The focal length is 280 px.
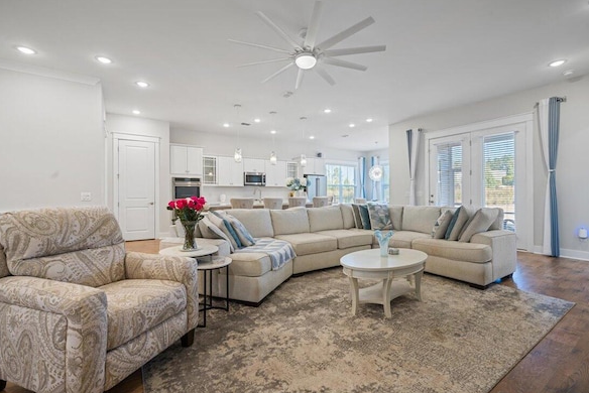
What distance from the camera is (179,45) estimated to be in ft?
11.1

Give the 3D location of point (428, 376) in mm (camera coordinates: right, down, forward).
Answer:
(814, 1093, 1717)

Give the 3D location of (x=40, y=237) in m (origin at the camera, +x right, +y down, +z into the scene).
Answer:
(-1.57, 0.25, 1.76)

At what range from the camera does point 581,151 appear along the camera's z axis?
4.38m

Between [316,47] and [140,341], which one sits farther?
[316,47]

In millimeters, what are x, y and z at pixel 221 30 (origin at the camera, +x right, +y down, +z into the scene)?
(-799, -1822, 3061)

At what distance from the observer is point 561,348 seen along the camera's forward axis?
202 centimetres

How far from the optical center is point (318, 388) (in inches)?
64.2

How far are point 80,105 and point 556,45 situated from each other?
6536 millimetres

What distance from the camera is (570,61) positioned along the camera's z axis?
3.88 m

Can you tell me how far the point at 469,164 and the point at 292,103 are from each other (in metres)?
3.85

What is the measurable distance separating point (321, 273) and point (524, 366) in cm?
240

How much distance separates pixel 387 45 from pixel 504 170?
3692 millimetres

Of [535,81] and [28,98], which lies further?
[535,81]

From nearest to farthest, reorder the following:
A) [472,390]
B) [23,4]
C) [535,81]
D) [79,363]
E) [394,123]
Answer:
1. [79,363]
2. [472,390]
3. [23,4]
4. [535,81]
5. [394,123]

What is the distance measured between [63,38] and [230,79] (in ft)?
6.56

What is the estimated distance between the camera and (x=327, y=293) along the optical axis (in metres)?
3.14

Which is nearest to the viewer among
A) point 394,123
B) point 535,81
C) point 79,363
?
point 79,363

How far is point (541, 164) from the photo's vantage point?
481 centimetres

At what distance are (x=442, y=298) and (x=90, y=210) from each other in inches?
131

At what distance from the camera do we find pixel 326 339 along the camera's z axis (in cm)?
217

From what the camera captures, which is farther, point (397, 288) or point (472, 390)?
point (397, 288)

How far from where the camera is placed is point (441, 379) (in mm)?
1693
